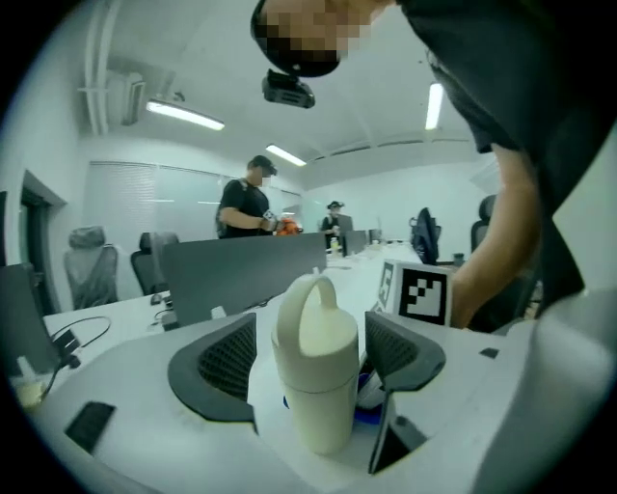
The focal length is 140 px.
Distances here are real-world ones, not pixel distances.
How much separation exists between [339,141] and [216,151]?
9.392ft

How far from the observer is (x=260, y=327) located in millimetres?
361

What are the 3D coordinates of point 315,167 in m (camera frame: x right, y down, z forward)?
(0.132, -2.441, 4.211)

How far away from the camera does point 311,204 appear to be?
4.339 metres

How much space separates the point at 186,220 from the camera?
1.851 meters

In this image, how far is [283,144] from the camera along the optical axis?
3.255 m

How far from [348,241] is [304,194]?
3.650 m

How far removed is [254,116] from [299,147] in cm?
150.2

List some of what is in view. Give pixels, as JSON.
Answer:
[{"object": "container", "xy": [316, 367]}, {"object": "person", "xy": [246, 207]}]

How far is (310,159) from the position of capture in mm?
4089

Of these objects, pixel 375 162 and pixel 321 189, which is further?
pixel 321 189

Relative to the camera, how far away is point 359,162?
3.561 meters

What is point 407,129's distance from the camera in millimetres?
2459

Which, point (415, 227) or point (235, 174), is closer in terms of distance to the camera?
point (415, 227)

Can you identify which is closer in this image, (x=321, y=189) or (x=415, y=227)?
(x=415, y=227)

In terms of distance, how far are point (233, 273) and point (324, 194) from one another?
4095 mm

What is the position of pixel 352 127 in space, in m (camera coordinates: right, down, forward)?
(0.920, -2.663, 2.698)

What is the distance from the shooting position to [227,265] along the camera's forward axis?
0.398m
